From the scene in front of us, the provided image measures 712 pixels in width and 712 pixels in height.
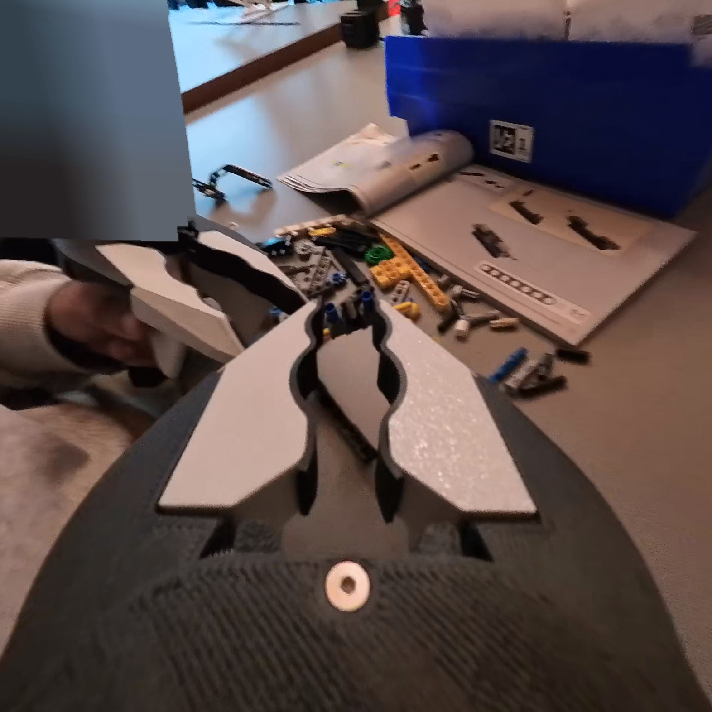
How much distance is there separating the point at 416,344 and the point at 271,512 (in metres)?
0.059

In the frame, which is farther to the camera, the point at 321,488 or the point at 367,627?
the point at 321,488

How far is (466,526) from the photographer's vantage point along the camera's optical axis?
2.56 inches

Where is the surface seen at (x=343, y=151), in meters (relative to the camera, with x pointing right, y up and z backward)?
(-0.016, 0.244, -0.418)

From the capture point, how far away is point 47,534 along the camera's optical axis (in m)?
0.169

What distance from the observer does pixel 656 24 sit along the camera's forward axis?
0.189 metres

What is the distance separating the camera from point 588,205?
27.3cm

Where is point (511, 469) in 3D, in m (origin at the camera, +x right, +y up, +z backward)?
(0.030, -0.022, -0.072)

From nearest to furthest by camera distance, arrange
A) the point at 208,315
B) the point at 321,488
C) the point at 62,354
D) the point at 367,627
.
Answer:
the point at 367,627
the point at 208,315
the point at 321,488
the point at 62,354

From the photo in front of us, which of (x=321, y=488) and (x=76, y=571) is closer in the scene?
(x=76, y=571)

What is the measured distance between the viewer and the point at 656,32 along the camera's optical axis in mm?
191

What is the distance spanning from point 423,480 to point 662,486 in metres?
0.155

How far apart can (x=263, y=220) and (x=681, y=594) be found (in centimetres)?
38.9

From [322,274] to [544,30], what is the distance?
21.9 cm

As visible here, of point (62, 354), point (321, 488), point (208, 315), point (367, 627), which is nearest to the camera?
point (367, 627)

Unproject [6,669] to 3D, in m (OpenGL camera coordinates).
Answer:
(-0.044, -0.039, -0.048)

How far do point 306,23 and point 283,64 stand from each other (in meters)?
0.198

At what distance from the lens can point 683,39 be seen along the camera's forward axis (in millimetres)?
187

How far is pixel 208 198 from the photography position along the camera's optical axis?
430 millimetres

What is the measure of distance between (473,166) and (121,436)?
363 mm

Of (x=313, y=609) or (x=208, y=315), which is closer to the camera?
(x=313, y=609)

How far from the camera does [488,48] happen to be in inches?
10.22

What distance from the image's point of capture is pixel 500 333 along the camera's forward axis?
22.8cm
